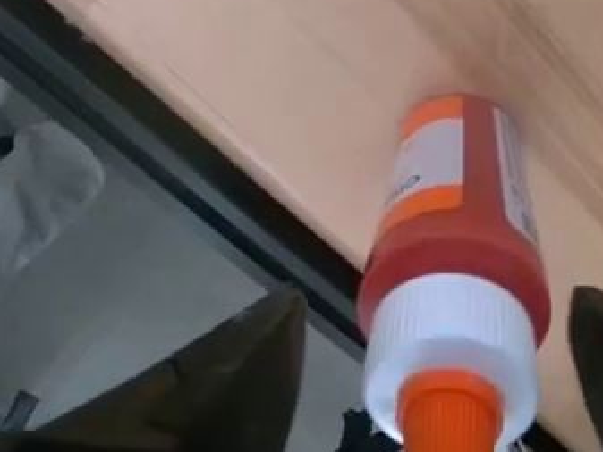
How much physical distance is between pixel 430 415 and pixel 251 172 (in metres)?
0.12

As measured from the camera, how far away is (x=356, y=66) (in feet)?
0.51

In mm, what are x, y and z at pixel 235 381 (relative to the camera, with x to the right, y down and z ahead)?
(-7, 17, 68)

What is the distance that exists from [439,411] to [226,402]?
0.03 metres

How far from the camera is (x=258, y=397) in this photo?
0.207 ft

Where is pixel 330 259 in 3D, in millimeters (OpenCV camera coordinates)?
(10, 11, 190)

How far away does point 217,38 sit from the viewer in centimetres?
16.4

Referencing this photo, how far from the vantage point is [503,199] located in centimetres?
9.9

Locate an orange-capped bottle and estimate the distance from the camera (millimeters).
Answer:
(451, 252), 85 millimeters

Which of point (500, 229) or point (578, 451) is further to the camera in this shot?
point (578, 451)

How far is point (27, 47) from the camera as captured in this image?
17.7cm

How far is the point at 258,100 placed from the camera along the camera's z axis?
17.1 cm

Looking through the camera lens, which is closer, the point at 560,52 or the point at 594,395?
the point at 594,395

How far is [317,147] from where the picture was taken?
0.17 meters

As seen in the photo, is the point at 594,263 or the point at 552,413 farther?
the point at 552,413

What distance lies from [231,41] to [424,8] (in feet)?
0.18

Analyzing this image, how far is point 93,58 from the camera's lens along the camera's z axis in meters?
0.18

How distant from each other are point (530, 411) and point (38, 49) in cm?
16.4
